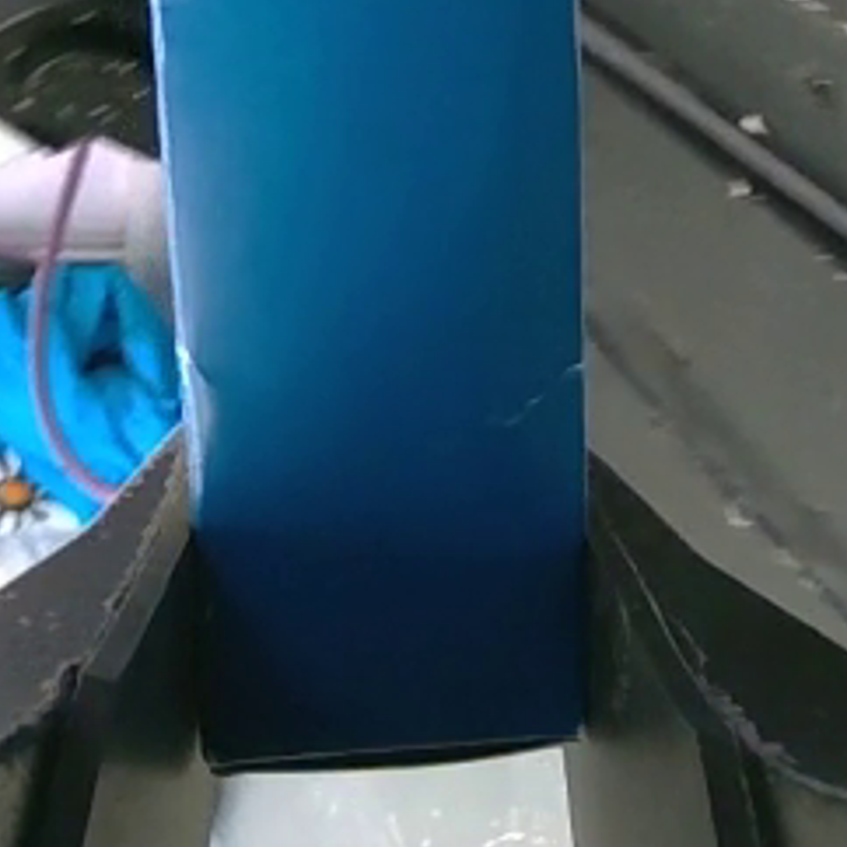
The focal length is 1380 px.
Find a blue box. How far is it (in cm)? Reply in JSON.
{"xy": [365, 78], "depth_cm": 10.4}
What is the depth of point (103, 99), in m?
0.420
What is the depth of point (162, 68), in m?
0.102
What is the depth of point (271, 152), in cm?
10.5
